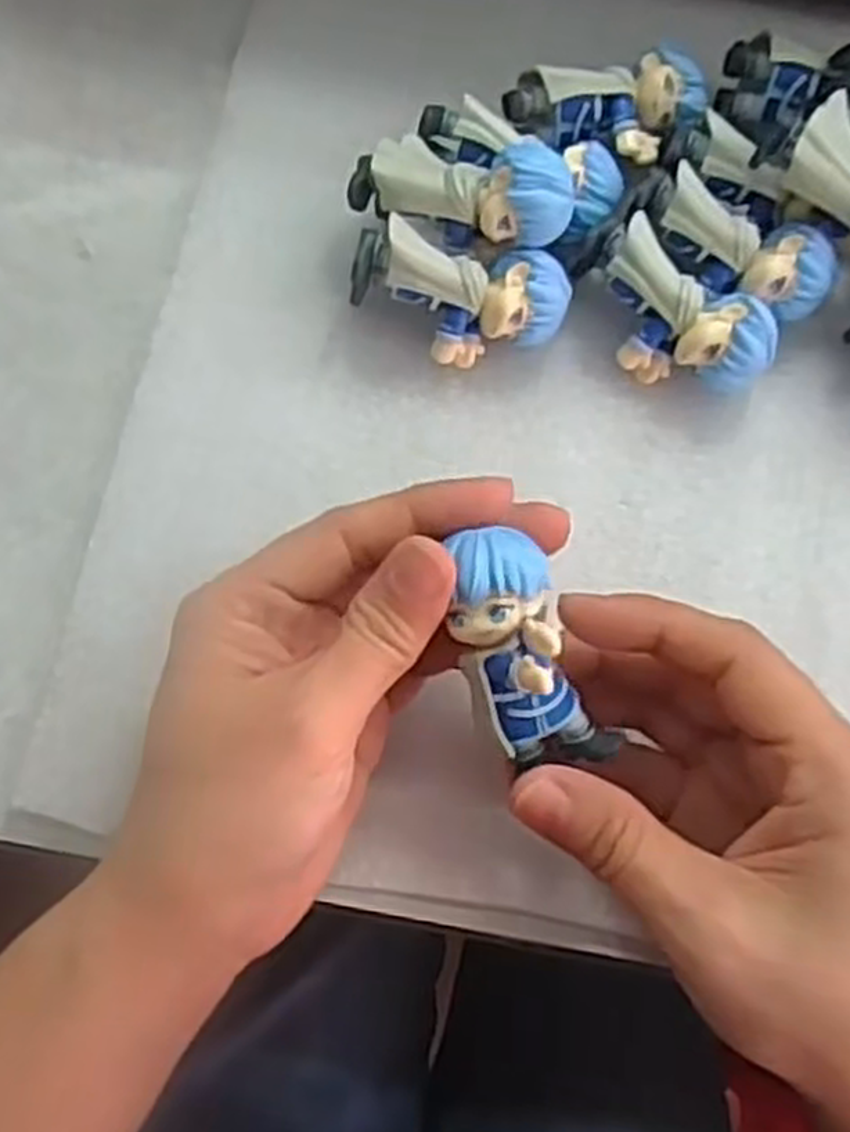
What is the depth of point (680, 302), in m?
0.309
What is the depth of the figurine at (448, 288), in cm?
32.2
